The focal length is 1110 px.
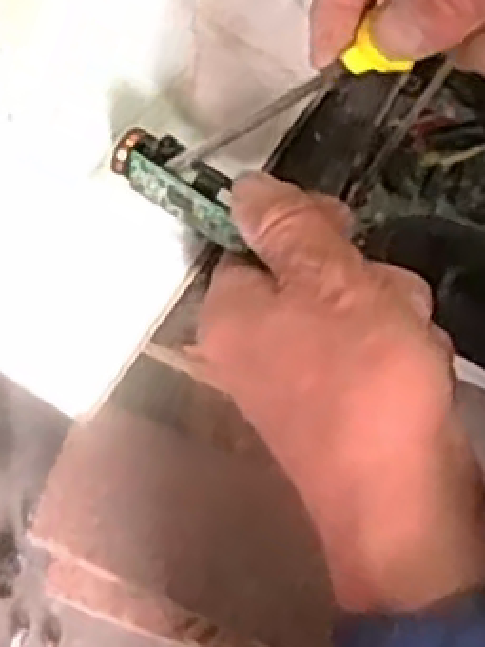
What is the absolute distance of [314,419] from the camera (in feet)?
0.955

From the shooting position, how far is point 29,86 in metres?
0.397

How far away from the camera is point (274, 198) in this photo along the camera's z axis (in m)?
0.330

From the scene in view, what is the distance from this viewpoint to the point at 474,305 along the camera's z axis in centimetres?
70.7

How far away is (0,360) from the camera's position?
14.13 inches

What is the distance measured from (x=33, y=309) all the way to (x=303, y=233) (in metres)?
0.104

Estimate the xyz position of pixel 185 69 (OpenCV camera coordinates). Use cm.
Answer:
(-2.1, -9.1, 39.4)

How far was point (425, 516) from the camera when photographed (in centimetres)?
26.6

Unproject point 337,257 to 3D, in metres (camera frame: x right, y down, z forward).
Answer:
(0.026, -0.018, 0.305)

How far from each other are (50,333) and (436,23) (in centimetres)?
15.5

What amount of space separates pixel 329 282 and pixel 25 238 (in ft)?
0.411

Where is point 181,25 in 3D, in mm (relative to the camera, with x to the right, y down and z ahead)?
(-22, -109, 401)

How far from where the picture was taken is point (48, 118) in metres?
0.393

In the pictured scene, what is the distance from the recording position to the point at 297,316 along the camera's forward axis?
0.976 feet

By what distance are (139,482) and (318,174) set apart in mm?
385

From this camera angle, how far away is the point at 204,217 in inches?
13.79
